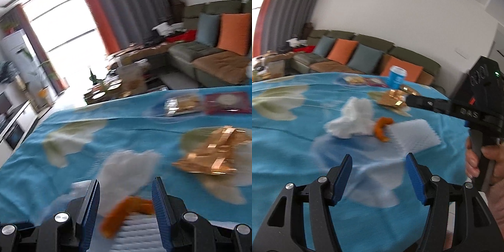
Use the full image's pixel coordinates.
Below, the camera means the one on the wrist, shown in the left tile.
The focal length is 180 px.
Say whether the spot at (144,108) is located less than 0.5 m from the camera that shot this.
Yes.
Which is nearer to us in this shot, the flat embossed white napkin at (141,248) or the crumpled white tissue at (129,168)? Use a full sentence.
The flat embossed white napkin at (141,248) and the crumpled white tissue at (129,168) differ in depth, and the closer of them is the flat embossed white napkin.
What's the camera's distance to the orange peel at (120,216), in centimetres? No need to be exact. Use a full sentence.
The orange peel at (120,216) lies at roughly 17 cm from the camera.
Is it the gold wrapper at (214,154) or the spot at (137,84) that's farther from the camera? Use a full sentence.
Of the gold wrapper at (214,154) and the spot at (137,84), the one farther from the camera is the spot at (137,84).
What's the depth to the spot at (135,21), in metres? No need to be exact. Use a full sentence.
From where the picture was taken, the spot at (135,21) is about 3.12 m away.
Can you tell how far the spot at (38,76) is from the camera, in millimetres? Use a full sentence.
The spot at (38,76) appears at a camera distance of 3006 mm.
